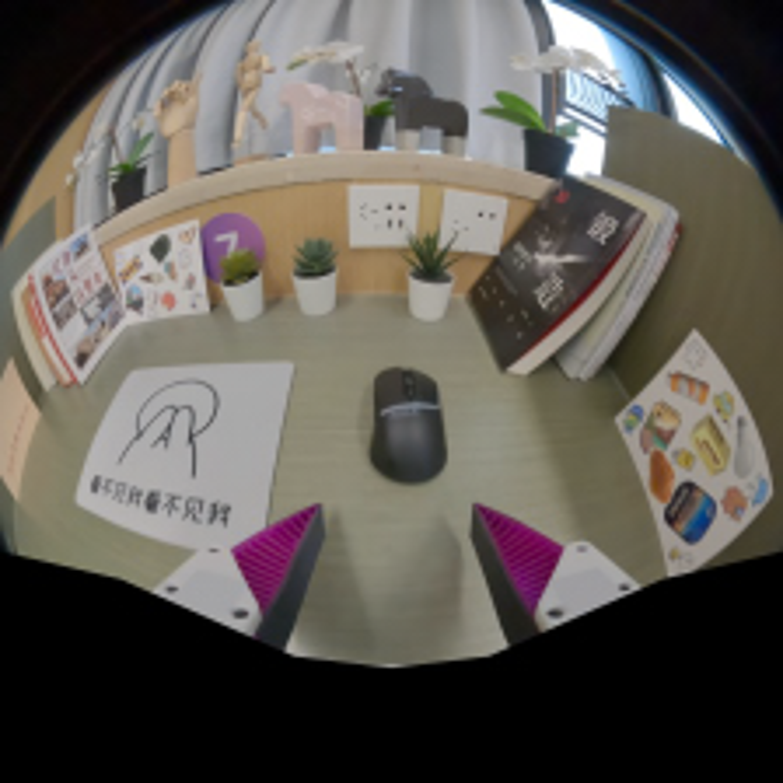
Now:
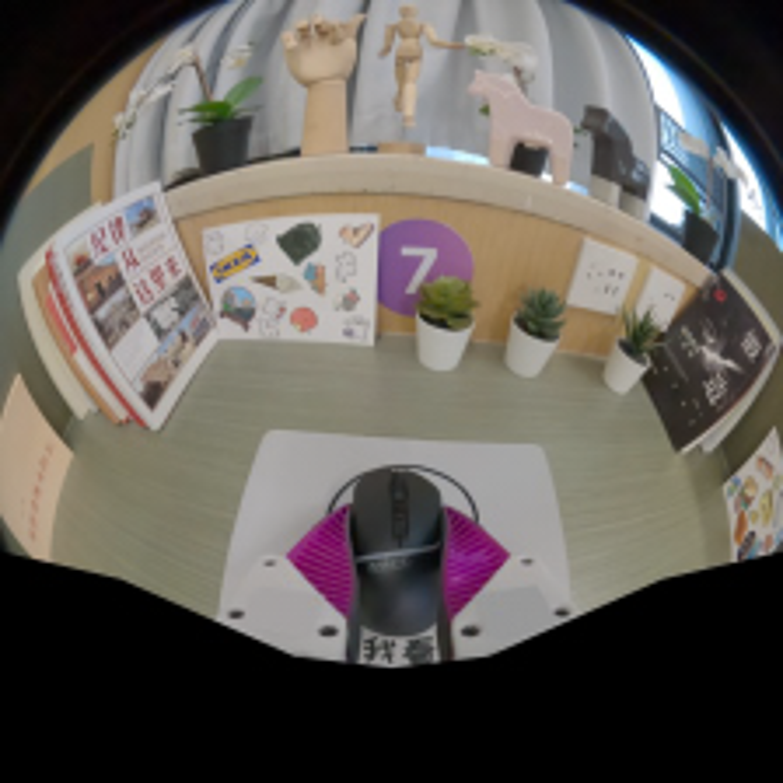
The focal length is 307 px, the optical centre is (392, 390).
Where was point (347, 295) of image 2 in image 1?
[188, 278]
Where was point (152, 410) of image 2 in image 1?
[80, 370]
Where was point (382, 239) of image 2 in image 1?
[203, 234]
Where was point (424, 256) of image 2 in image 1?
[230, 239]
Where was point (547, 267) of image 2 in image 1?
[322, 221]
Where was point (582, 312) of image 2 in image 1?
[373, 252]
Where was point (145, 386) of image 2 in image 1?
[77, 354]
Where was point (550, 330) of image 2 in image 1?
[320, 270]
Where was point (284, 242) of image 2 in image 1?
[153, 250]
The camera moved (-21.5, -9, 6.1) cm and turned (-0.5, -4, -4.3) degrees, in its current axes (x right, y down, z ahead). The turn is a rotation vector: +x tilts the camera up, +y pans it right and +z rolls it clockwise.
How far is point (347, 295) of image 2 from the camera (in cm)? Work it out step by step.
In image 1: (188, 278)
Lens distortion: too large to triangulate
Depth ≈ 31.3 cm
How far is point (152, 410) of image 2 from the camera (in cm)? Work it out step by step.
In image 1: (80, 370)
Lens distortion: too large to triangulate
Depth ≈ 23.9 cm
